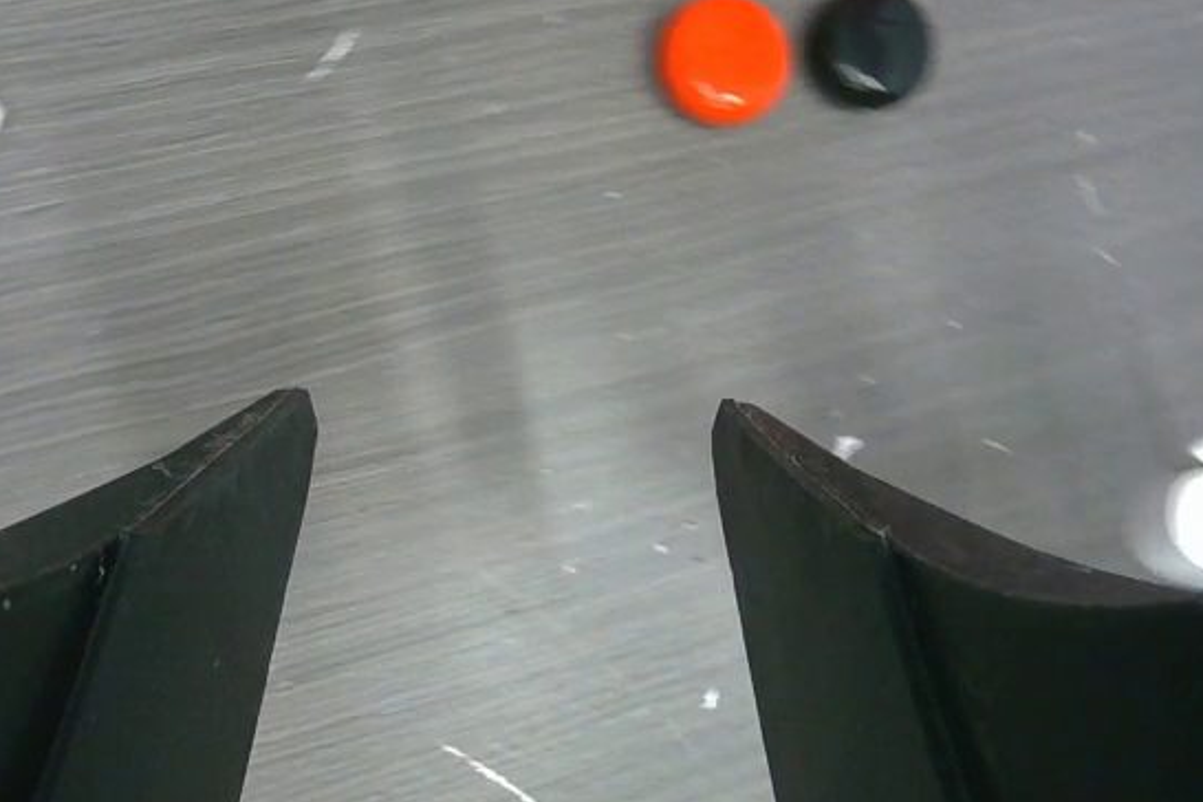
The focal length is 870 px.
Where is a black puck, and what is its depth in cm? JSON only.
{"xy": [866, 40], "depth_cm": 32.6}
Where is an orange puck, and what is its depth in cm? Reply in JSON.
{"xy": [725, 58], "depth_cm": 31.5}
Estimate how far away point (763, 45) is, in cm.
31.8
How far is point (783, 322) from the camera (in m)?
0.33
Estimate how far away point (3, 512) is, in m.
0.28
